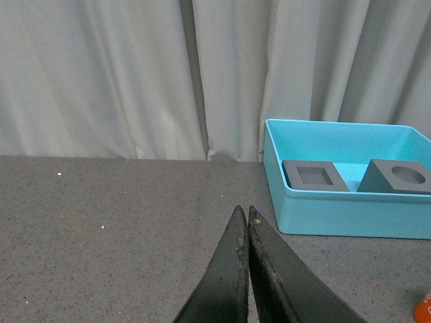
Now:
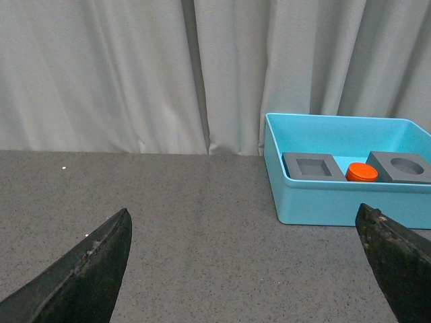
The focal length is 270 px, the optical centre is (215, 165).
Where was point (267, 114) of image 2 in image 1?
[267, 120]
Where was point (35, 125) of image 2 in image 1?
[30, 130]
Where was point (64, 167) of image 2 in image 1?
[59, 174]
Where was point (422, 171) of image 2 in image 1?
[424, 180]
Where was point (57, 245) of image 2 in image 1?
[51, 256]
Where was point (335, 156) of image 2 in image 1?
[335, 163]
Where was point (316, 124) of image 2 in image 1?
[317, 131]
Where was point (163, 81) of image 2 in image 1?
[161, 86]
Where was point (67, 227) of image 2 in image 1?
[61, 236]
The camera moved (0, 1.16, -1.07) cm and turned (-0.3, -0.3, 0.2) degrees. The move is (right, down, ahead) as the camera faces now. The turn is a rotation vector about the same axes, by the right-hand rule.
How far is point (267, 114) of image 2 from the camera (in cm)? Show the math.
Same point in image 1: (267, 120)
Lens distortion: small
Without the rotation = (267, 120) rotated by (0.3, 0.3, -0.2) degrees = (268, 118)
Shift in y = 118 - 114 = 4 px, too small to triangulate
Depth ≈ 57.8 cm
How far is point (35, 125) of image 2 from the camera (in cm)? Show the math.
Same point in image 1: (30, 130)
Lens distortion: small
Without the rotation = (30, 130) rotated by (0.3, 0.3, -0.2) degrees = (32, 129)
Shift in y = 129 - 125 = 4 px, too small to triangulate
Depth ≈ 59.5 cm
